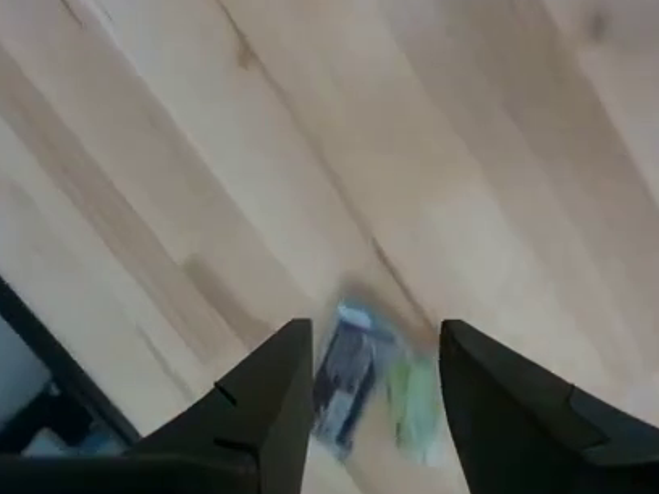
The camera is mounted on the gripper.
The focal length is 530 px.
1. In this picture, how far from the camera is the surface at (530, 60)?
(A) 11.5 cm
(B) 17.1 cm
B
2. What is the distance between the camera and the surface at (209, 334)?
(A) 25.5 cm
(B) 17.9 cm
A
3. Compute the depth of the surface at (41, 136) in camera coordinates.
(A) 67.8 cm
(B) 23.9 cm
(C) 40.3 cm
B
